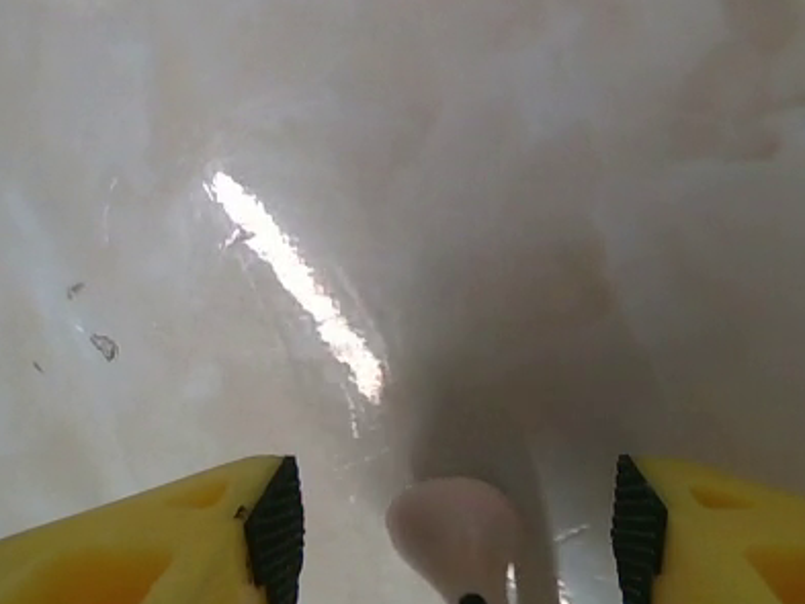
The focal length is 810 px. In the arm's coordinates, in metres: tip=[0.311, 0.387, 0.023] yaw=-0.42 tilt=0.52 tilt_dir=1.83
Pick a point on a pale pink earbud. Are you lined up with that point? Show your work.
Pale pink earbud: at (459, 541)
Spot straight below the gripper: (487, 465)
Error right in the picture: about -0.003 m
Error up in the picture: about -0.009 m
Picture right, in the arm's axes = (cos(yaw), sin(yaw)) = (cos(-0.42), sin(-0.42)) = (0.913, -0.408)
Picture up, in the arm's axes = (-sin(yaw), cos(yaw)) = (0.408, 0.913)
Move = error right * picture right + error up * picture up = -0.003 * (0.913, -0.408) + (-0.009) * (0.408, 0.913) = (-0.006, -0.007) m
Target = tip + move = (0.311, 0.387) + (-0.006, -0.007) = (0.305, 0.380) m
Length of the move = sqrt((-0.006)^2 + (-0.007)^2) = 0.009 m
Lined up (within 0.02 m)? 0.009 < 0.02, so yes
